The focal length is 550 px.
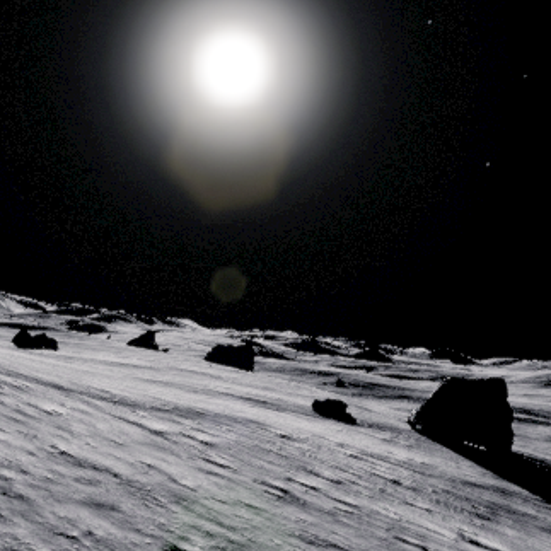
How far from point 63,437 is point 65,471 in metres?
2.74

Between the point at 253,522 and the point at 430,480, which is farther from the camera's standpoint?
the point at 430,480

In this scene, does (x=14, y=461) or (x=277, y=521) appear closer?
(x=14, y=461)

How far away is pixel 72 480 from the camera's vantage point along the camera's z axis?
1081 centimetres

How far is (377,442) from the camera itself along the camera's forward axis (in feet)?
112

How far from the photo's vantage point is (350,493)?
17325mm

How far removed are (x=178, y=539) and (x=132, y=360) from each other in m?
60.4

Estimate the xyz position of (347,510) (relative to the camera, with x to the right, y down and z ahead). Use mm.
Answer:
(2011, 6892, 15121)

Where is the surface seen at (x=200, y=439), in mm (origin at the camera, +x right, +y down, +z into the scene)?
(-2714, 5973, 18575)

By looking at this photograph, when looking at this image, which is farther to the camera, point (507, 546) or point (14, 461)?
point (507, 546)

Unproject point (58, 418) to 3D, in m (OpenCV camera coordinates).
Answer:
(-6.54, 4.42, 15.43)

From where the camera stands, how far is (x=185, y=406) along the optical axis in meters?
26.3

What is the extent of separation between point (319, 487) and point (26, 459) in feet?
30.9

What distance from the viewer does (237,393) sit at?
149ft

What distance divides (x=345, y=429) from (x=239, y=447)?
762 inches

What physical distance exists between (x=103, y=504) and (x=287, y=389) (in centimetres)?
5190

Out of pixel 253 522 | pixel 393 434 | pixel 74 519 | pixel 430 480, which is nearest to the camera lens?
pixel 74 519

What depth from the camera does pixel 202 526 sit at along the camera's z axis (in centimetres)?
1059

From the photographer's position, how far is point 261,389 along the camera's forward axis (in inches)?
2160

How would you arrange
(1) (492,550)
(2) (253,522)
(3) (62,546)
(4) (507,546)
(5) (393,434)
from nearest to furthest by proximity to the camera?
(3) (62,546) < (2) (253,522) < (1) (492,550) < (4) (507,546) < (5) (393,434)

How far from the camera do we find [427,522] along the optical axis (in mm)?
16707

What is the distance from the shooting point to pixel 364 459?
25237 millimetres

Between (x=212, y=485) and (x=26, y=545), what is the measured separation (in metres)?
6.46
